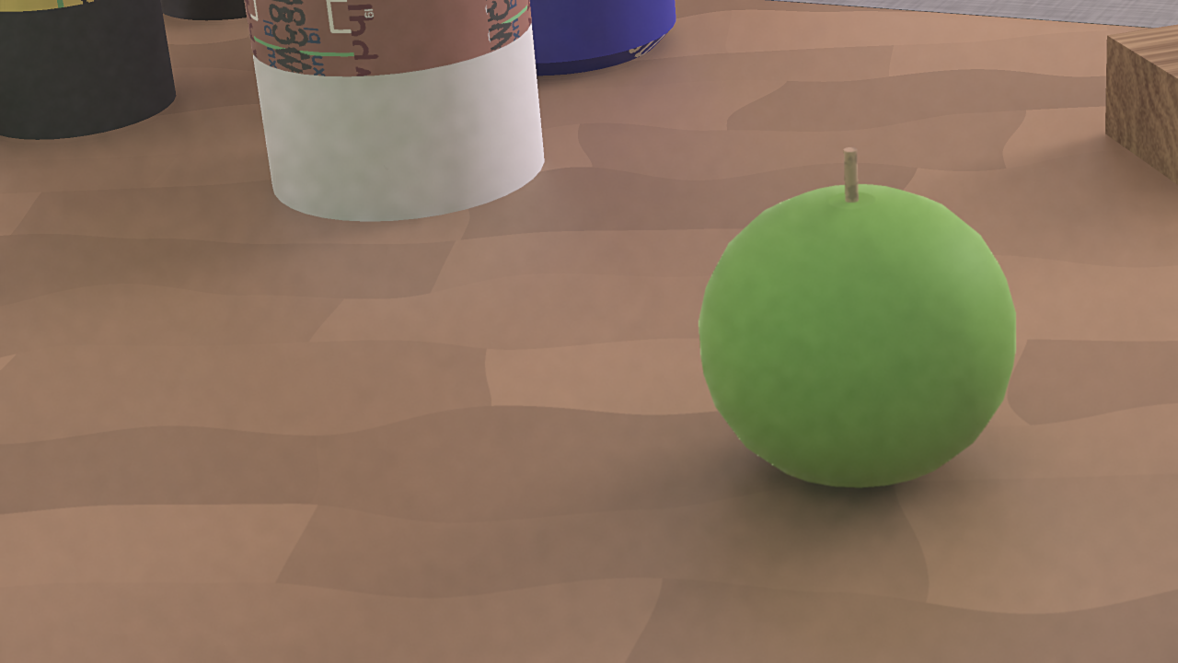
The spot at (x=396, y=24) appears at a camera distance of 55.5 centimetres.
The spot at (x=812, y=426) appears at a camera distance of 40.1 centimetres.
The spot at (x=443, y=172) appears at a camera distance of 57.3 centimetres.
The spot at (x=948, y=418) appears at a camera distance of 40.2 centimetres.
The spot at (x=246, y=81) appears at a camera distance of 69.8 centimetres.
